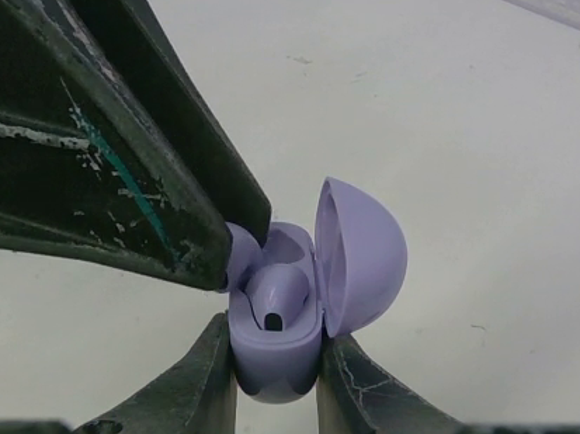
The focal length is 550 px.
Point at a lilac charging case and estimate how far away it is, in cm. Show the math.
Location: (301, 291)
Opposite edges: (232, 346), (372, 200)
Span in the image = √((372 - 232)² + (346 - 200)²) = 202 px
Real span ≈ 4.3 cm
Depth = focal length · real span / span in the image = 550 · 4.3 / 202 = 11.7 cm
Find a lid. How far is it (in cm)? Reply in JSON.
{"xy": [360, 239], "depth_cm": 11.1}
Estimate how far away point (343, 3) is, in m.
0.655
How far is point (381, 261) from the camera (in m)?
0.110
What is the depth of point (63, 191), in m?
0.108
